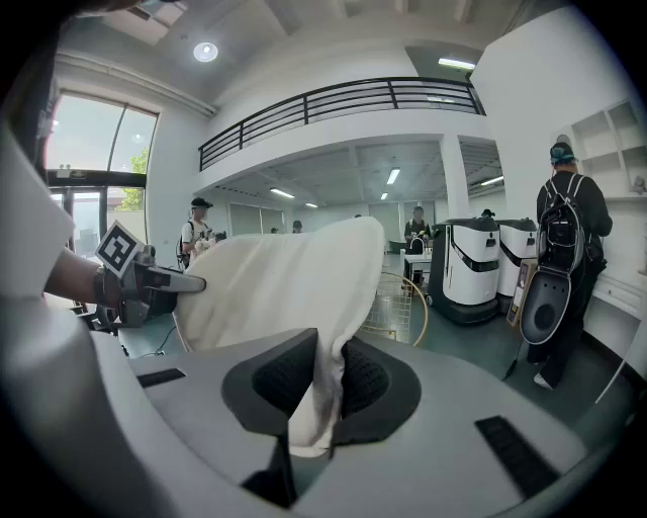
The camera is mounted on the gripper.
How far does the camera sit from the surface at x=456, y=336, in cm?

about 104.0 cm

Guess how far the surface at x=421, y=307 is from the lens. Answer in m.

about 1.723 m

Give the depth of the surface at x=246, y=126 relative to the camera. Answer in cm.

about 250.5 cm

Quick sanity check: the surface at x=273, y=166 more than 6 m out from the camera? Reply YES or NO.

NO

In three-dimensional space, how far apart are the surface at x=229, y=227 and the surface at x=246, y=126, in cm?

about 300.5 cm

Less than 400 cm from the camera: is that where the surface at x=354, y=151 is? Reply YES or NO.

YES

